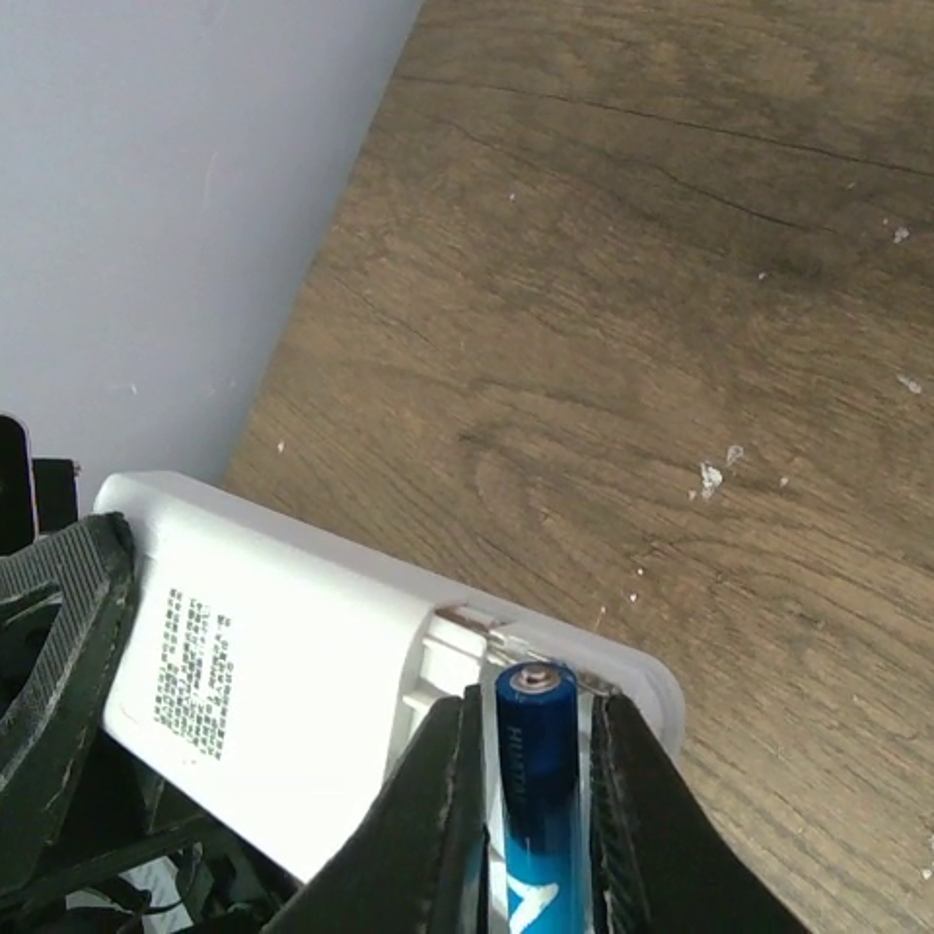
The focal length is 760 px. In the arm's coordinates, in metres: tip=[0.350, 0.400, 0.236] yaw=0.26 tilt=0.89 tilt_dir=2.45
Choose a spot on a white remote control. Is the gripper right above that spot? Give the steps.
White remote control: pixel (269, 662)
Spot straight below the gripper: (569, 741)
Offset right in the image ≈ -0.053 m
Offset up in the image ≈ 0.009 m
Image right, in the arm's axes = (cos(yaw), sin(yaw)) = (cos(0.26), sin(0.26)) = (0.966, 0.257)
Image up, in the arm's axes = (-sin(yaw), cos(yaw)) = (-0.257, 0.966)
Move = offset right × image right + offset up × image up = -0.053 × (0.966, 0.257) + 0.009 × (-0.257, 0.966) = (-0.054, -0.005) m
New position = tip + move = (0.350, 0.400) + (-0.054, -0.005) = (0.296, 0.395) m
Distance to move = √((-0.054)² + (-0.005)²) = 0.054 m
Lined up (within 0.02 m)? 0.054 ≥ 0.02, so no
